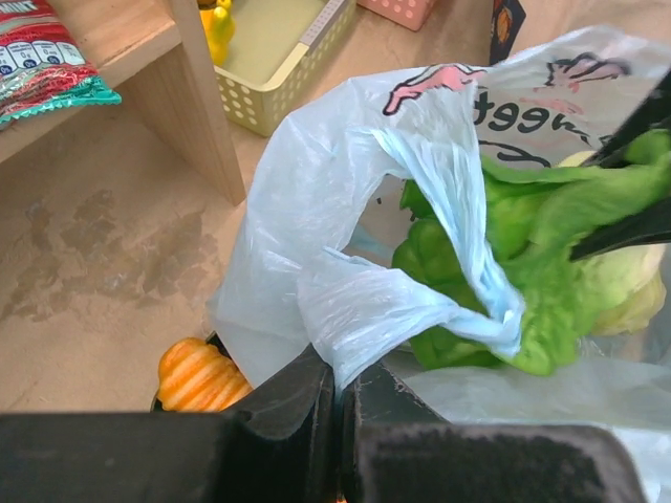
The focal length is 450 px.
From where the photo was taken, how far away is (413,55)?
1.676 feet

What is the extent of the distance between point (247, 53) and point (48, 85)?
0.331 m

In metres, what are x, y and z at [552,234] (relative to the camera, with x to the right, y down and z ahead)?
(0.088, -0.007, 0.177)

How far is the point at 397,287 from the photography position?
0.134 meters

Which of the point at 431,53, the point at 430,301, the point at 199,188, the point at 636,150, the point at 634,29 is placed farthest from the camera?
the point at 431,53

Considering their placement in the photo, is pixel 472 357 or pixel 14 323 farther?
pixel 14 323

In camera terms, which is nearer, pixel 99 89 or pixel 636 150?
pixel 636 150

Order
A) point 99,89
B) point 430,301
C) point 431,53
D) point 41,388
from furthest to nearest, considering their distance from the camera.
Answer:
1. point 431,53
2. point 41,388
3. point 99,89
4. point 430,301

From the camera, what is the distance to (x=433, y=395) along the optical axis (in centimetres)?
18.3

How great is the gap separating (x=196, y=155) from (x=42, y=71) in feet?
0.689

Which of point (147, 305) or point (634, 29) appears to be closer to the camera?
point (634, 29)

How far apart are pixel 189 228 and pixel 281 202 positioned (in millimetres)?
256

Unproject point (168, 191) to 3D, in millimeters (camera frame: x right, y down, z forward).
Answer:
(-155, -56, 434)

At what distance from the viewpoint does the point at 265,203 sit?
0.194 metres

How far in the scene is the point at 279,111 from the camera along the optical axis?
0.439m

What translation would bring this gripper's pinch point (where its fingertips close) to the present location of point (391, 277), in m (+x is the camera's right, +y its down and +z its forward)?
(0.013, -0.018, -0.011)

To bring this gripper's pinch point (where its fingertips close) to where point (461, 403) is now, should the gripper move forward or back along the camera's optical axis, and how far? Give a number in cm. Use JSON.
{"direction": "forward", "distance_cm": 3.1}

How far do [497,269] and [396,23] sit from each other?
1.492 ft

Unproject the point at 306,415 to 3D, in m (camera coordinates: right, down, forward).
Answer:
(-0.005, 0.027, 0.074)

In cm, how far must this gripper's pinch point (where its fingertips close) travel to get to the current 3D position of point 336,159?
7.6

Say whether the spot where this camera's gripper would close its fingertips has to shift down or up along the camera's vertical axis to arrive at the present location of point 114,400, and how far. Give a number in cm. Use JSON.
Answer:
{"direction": "down", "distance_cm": 9.3}

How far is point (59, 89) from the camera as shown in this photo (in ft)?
0.633

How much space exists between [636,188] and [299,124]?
14.1cm

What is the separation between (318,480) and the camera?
0.073 metres

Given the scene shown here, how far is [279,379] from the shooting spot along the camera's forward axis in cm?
9.4

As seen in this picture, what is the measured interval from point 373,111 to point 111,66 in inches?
5.06

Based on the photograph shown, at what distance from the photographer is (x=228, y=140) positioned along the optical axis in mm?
344
